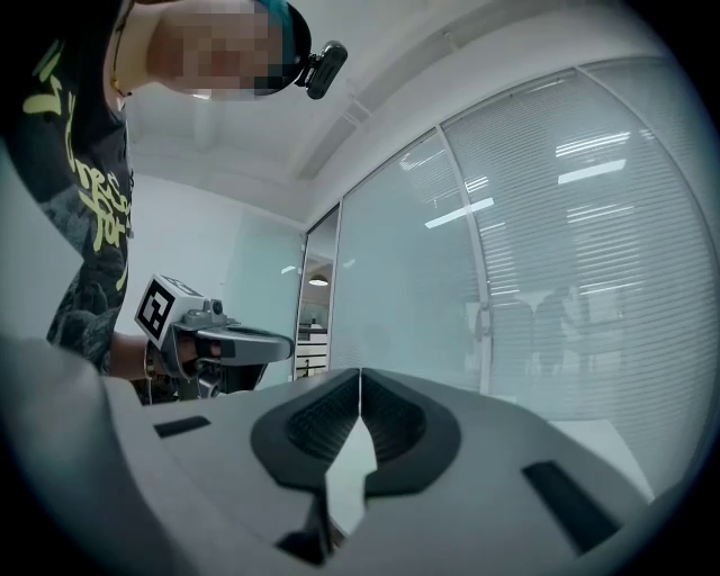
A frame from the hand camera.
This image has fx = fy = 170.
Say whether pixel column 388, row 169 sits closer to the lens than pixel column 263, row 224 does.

Yes

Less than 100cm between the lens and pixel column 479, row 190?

Yes

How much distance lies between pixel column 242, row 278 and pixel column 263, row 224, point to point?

81.9cm

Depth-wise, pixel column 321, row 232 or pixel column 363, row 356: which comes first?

Pixel column 363, row 356

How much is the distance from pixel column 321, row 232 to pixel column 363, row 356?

184.1cm

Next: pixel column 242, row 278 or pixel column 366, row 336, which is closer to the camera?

Pixel column 366, row 336

